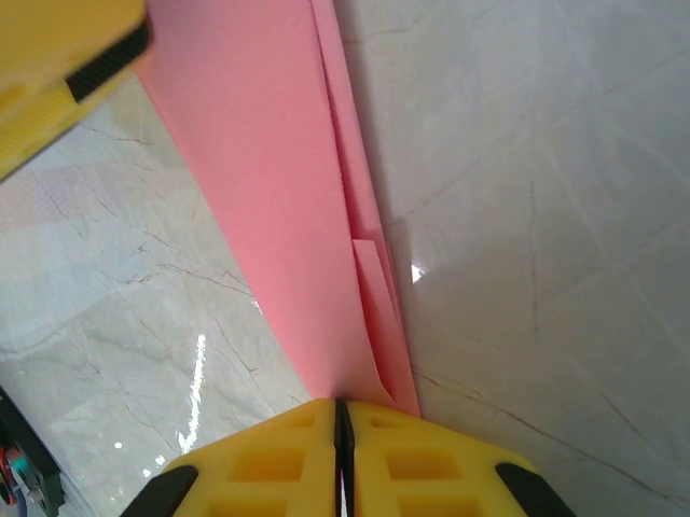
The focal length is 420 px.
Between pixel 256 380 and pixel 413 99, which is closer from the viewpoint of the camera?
pixel 413 99

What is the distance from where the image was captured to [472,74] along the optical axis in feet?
0.185

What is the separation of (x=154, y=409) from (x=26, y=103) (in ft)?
0.411

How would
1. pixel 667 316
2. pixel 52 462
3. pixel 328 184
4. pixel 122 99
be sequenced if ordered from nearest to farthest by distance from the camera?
pixel 667 316 < pixel 328 184 < pixel 122 99 < pixel 52 462

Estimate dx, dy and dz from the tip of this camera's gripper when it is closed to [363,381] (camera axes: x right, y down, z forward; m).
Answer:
(0.003, -0.011, -0.008)

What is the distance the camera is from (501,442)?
72mm

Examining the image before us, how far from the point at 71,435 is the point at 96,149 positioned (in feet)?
0.656

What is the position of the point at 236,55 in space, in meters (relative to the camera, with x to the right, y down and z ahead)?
(-0.019, -0.037, 0.077)

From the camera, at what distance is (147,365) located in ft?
0.488

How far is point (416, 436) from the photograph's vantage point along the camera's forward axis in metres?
0.072

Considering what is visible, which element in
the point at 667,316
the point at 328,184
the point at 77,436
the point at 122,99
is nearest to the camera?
the point at 667,316

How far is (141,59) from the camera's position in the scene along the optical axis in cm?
9.4

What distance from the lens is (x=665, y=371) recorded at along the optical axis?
0.177ft

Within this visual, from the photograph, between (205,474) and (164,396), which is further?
(164,396)

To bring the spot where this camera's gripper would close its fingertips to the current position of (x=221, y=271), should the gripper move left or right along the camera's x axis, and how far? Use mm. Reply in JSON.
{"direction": "left", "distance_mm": 31}

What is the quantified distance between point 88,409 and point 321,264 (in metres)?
0.189

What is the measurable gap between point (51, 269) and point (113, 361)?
49 mm

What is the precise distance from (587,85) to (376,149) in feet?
0.099

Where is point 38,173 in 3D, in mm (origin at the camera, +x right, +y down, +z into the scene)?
(-110, -31, 152)

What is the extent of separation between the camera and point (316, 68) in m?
0.068

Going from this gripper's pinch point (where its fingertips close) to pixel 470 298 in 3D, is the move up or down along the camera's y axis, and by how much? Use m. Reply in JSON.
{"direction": "up", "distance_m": 0.029}

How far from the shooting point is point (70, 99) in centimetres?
8.9

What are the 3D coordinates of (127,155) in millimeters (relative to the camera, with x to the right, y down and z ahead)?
(-57, -28, 113)

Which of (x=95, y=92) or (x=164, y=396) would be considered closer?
(x=95, y=92)

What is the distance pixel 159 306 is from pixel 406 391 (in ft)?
0.280

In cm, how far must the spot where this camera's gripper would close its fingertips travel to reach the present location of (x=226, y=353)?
4.0

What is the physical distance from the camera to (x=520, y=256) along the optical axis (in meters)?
0.060
